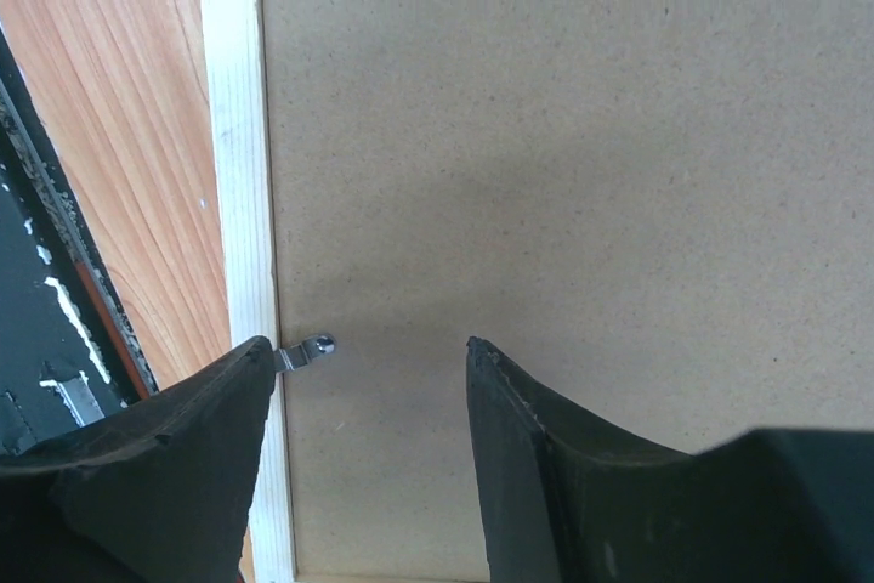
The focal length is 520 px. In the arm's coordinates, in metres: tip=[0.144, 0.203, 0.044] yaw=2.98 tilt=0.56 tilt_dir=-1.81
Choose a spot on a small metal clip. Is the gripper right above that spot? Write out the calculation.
Small metal clip: pixel (294, 357)
Where the gripper would land: (363, 324)
Gap right in the image ≈ -0.023 m
Gap up in the image ≈ -0.012 m
Image right, in the arm's axes = (cos(yaw), sin(yaw)) = (cos(2.98), sin(2.98)) = (-0.987, 0.161)
Image up, in the arm's axes = (-sin(yaw), cos(yaw)) = (-0.161, -0.987)
Move = gap right × image right + gap up × image up = -0.023 × (-0.987, 0.161) + (-0.012) × (-0.161, -0.987) = (0.025, 0.008) m
New position = tip + move = (0.144, 0.203) + (0.025, 0.008) = (0.169, 0.211) m
Length of the move = √(0.025² + 0.008²) = 0.026 m
Lined up (within 0.02 m)? 0.026 ≥ 0.02, so no
